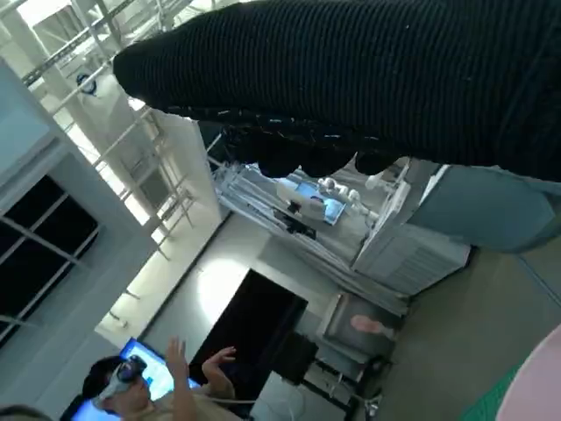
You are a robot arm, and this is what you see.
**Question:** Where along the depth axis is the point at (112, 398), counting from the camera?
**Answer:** 1.23 meters

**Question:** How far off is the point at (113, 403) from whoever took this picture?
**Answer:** 1.23 meters

